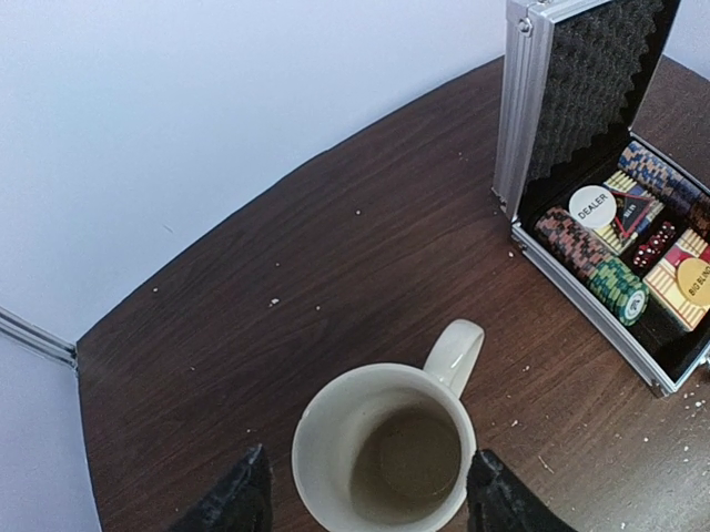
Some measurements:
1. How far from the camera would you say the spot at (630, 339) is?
9.5 inches
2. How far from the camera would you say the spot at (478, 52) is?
19.9 inches
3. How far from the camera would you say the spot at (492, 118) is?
17.4 inches
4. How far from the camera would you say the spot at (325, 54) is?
16.2 inches
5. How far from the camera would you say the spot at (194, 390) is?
14.8 inches
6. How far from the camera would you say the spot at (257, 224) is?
18.6 inches
